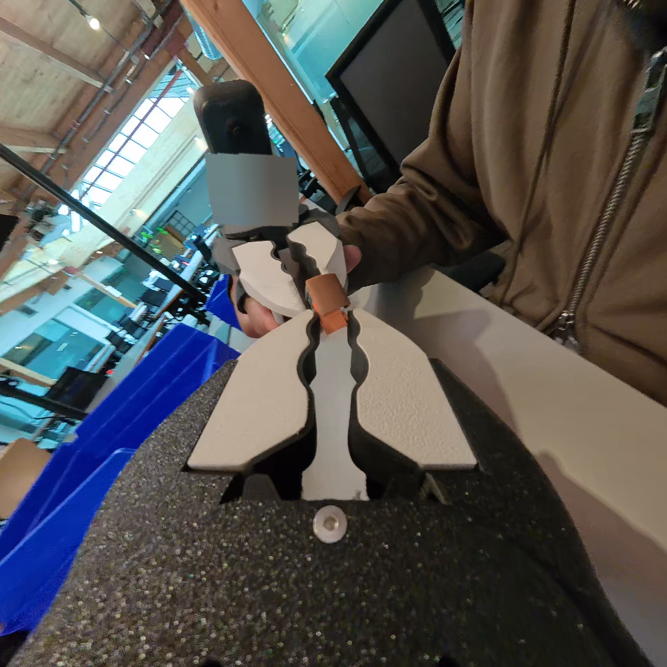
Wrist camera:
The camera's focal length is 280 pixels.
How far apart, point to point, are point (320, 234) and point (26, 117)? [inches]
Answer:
245.9 in
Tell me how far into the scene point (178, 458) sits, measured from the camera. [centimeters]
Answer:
6.5 cm
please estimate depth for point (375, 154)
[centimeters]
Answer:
143.7 cm
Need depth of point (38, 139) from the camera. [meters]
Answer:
4.102 m
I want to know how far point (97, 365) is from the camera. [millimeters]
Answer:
4629 mm
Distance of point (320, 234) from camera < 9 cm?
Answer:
no
